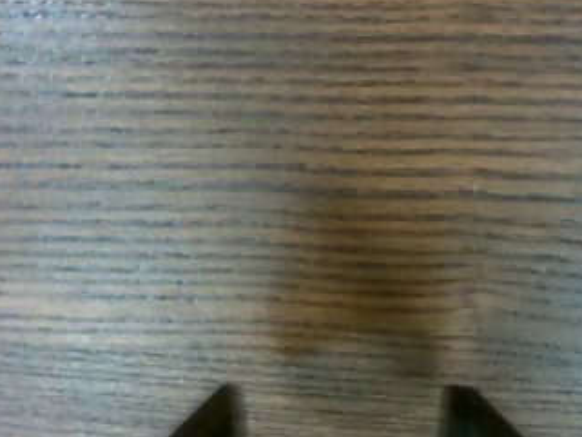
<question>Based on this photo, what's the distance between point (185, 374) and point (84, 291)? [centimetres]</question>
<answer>2.4 cm</answer>
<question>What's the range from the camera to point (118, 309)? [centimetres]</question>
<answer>10.9 cm</answer>
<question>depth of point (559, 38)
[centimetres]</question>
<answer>7.5 cm</answer>
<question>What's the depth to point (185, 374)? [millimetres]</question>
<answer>113 mm</answer>
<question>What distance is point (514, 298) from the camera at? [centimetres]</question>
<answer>9.4 cm</answer>
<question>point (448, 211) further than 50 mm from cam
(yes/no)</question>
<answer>Yes</answer>
